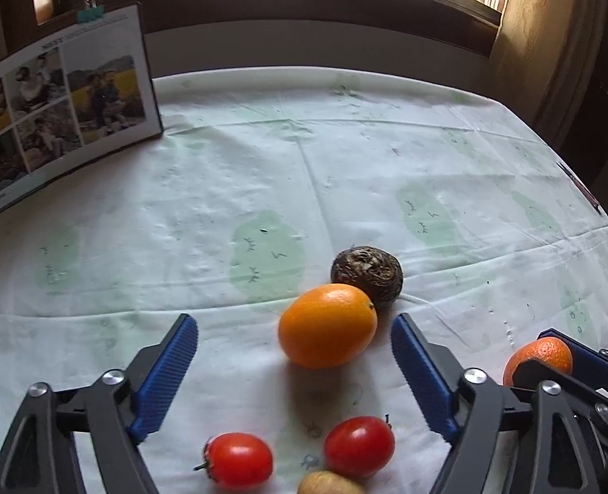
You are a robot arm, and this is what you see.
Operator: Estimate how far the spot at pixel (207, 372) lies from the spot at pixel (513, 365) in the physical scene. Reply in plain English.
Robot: ~14.7 centimeters
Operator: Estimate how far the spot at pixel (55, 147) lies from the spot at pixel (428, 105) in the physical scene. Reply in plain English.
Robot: ~45.2 centimeters
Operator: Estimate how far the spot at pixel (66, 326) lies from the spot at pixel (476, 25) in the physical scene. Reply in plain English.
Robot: ~98.6 centimeters
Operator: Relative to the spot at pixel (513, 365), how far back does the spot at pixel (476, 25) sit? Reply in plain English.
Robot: Just about 41.9 centimeters.
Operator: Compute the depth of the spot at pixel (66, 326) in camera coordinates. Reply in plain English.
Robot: Around 12.5 centimeters.
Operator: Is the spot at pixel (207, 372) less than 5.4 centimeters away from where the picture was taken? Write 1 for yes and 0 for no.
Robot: 0
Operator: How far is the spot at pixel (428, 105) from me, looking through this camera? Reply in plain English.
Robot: 34.9 centimeters, roughly.
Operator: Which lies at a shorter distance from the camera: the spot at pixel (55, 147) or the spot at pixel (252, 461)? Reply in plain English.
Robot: The spot at pixel (252, 461).
